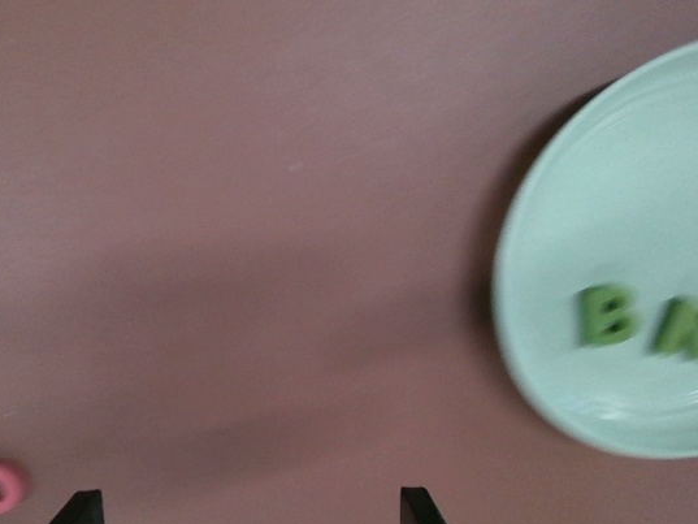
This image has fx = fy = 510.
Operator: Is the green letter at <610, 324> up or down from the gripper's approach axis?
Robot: Up
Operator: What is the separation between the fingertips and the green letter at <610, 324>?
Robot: Around 21.0 cm
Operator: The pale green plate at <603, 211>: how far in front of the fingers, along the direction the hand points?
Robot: Around 9.4 cm
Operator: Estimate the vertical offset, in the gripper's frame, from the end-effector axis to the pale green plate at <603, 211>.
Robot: Up: 10.0 cm
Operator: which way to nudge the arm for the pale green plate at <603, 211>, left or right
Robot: Right
